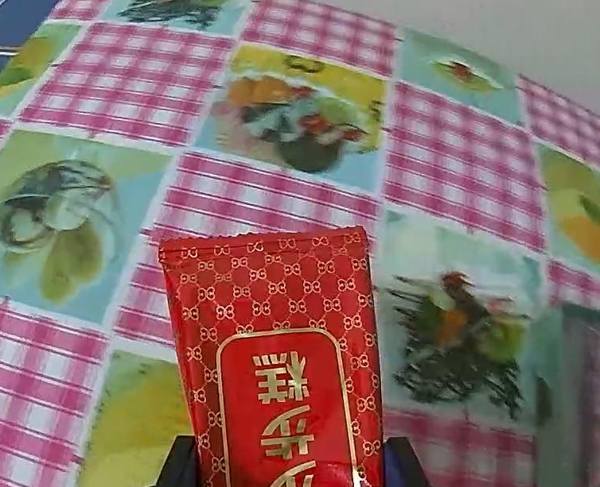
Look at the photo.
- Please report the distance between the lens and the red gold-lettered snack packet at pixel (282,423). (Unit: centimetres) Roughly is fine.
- ~12 cm
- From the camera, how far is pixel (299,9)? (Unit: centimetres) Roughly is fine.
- ~40 cm
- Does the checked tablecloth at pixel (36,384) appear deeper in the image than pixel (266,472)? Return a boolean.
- true
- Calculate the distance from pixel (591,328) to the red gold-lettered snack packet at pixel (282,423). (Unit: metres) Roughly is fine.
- ~0.22 m
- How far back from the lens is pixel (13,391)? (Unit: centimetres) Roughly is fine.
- ~20 cm
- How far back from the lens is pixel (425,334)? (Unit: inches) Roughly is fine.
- ~10 in
